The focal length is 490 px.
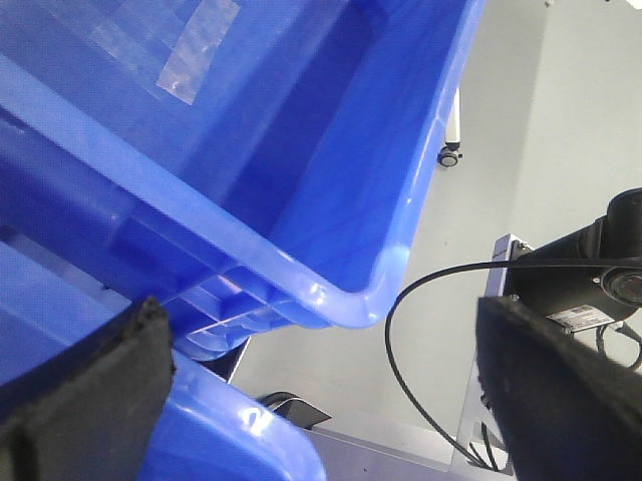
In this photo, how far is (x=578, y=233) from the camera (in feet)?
1.562

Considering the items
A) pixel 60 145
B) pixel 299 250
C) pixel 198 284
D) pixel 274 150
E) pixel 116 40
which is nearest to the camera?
pixel 60 145

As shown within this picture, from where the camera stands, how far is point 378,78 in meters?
0.430

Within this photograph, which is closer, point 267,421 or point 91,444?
point 91,444

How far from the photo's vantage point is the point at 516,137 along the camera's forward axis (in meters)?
1.964

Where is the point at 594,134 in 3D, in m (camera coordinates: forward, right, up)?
(2.235, 1.228, 0.377)

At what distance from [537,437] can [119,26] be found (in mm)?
390

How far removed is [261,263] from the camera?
188 mm

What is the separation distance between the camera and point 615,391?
0.071 meters

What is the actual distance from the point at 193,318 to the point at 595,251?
1.184 ft

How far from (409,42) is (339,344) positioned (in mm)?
926

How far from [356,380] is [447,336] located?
0.356 metres

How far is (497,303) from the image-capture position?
9.8 centimetres

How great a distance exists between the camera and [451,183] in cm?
169.7

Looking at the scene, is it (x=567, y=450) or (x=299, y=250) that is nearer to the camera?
(x=567, y=450)

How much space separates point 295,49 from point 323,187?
0.603ft

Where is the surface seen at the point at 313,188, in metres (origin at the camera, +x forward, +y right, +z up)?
(0.384, -0.006, 0.023)

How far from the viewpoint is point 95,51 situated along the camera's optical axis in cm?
35.6

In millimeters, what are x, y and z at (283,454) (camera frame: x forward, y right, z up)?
(169, -13, -81)

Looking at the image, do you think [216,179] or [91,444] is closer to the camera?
[91,444]

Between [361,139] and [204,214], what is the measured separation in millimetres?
203

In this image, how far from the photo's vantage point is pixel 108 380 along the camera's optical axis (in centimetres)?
7.8

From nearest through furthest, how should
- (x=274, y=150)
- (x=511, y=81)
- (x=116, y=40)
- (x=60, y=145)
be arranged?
(x=60, y=145), (x=116, y=40), (x=274, y=150), (x=511, y=81)
